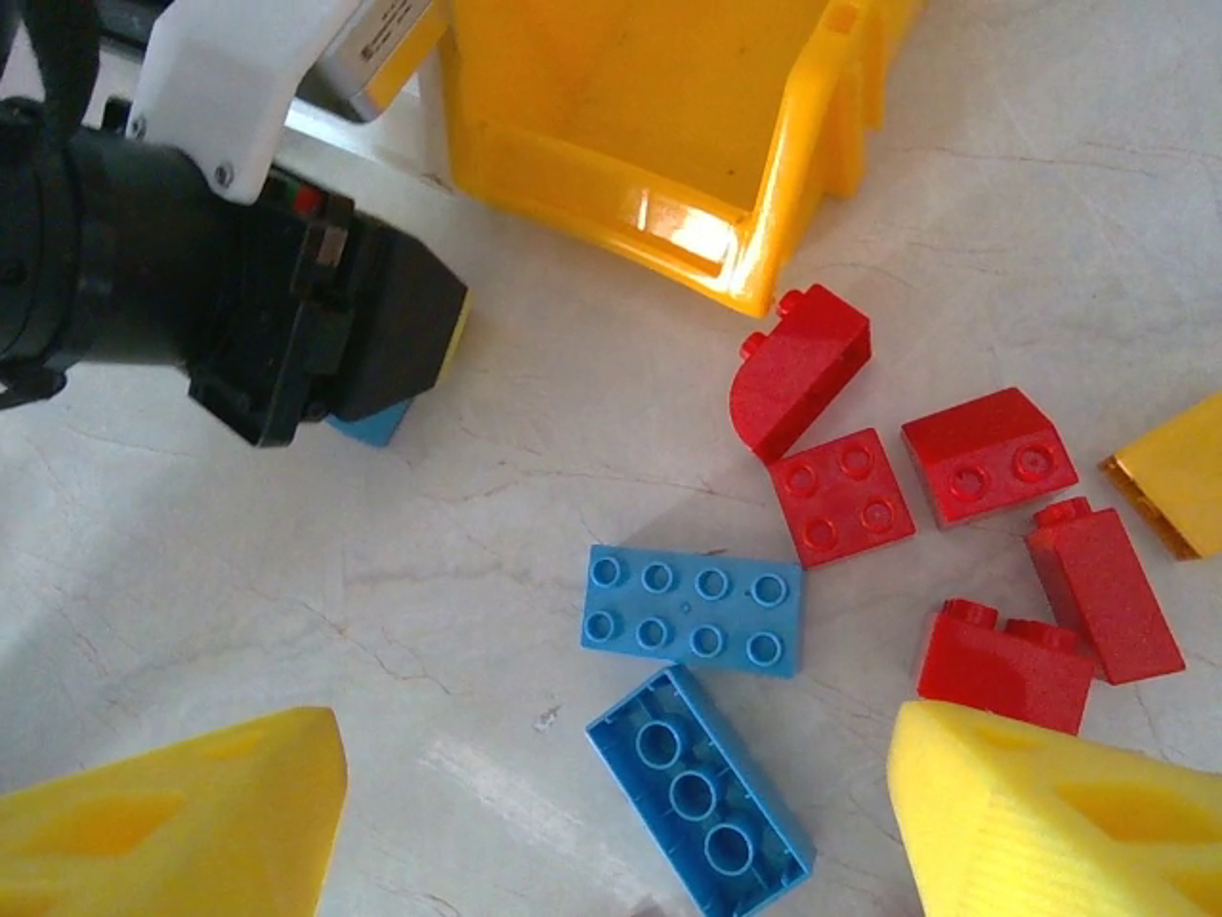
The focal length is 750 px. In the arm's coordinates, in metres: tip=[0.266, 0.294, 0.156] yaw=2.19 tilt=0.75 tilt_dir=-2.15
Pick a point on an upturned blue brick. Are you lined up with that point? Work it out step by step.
Upturned blue brick: at (697, 789)
Spot straight below the gripper: (766, 681)
Gap right in the picture ≈ -0.018 m
Gap up in the picture ≈ -0.029 m
Picture right, in the arm's axes = (cos(yaw), sin(yaw)) = (cos(2.19), sin(2.19)) = (-0.580, 0.814)
Picture up, in the arm's axes = (-sin(yaw), cos(yaw)) = (-0.814, -0.580)
Move = gap right × picture right + gap up × picture up = -0.018 × (-0.580, 0.814) + (-0.029) × (-0.814, -0.580) = (0.034, 0.002) m
New position = tip + move = (0.266, 0.294) + (0.034, 0.002) = (0.300, 0.296) m
Length of the move = √(0.034² + 0.002²) = 0.034 m
Lined up (within 0.02 m)? 0.034 ≥ 0.02, so no
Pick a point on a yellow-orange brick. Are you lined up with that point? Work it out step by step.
Yellow-orange brick: at (1175, 474)
Spot straight below the gripper: (766, 681)
Gap right in the picture ≈ 0.105 m
Gap up in the picture ≈ 0.051 m
Picture right, in the arm's axes = (cos(yaw), sin(yaw)) = (cos(2.19), sin(2.19)) = (-0.580, 0.814)
Picture up, in the arm's axes = (-sin(yaw), cos(yaw)) = (-0.814, -0.580)
Move = gap right × picture right + gap up × picture up = 0.105 × (-0.580, 0.814) + 0.051 × (-0.814, -0.580) = (-0.102, 0.056) m
New position = tip + move = (0.266, 0.294) + (-0.102, 0.056) = (0.164, 0.350) m
Length of the move = √((-0.102)² + 0.056²) = 0.116 m
Lined up (within 0.02 m)? 0.116 ≥ 0.02, so no
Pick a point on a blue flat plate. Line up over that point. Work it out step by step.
Blue flat plate: at (694, 610)
Spot straight below the gripper: (766, 681)
Gap right in the picture ≈ -0.017 m
Gap up in the picture ≈ 0.021 m
Picture right, in the arm's axes = (cos(yaw), sin(yaw)) = (cos(2.19), sin(2.19)) = (-0.580, 0.814)
Picture up, in the arm's axes = (-sin(yaw), cos(yaw)) = (-0.814, -0.580)
Move = gap right × picture right + gap up × picture up = -0.017 × (-0.580, 0.814) + 0.021 × (-0.814, -0.580) = (-0.007, -0.026) m
New position = tip + move = (0.266, 0.294) + (-0.007, -0.026) = (0.259, 0.268) m
Length of the move = √((-0.007)² + (-0.026)²) = 0.027 m
Already lined up (within 0.02 m)? 0.027 ≥ 0.02, so no
